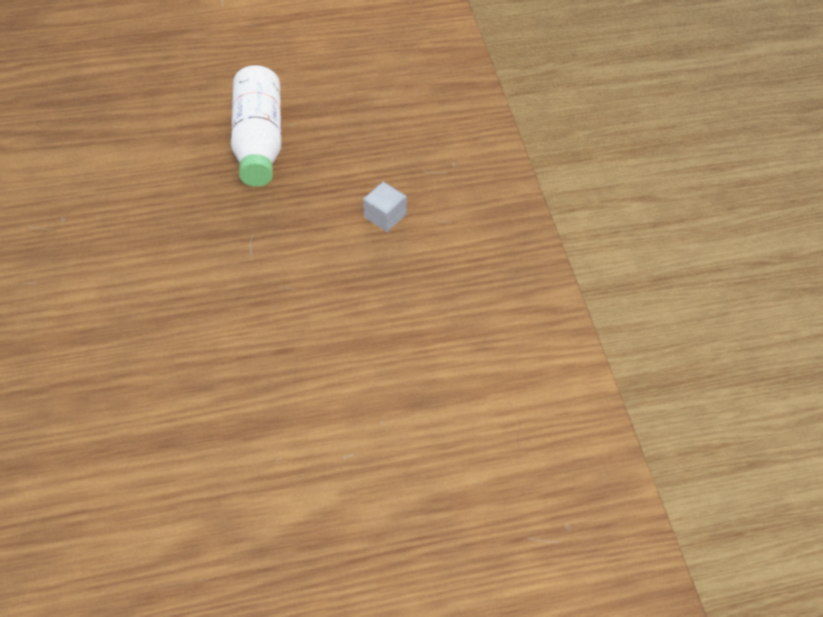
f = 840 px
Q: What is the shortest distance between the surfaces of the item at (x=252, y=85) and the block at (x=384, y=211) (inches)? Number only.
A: 3.6
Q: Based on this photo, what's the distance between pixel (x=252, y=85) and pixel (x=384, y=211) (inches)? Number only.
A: 7.7
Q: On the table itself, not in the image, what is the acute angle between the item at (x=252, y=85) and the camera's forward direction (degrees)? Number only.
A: 6
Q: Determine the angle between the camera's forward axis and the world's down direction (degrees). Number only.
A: 35
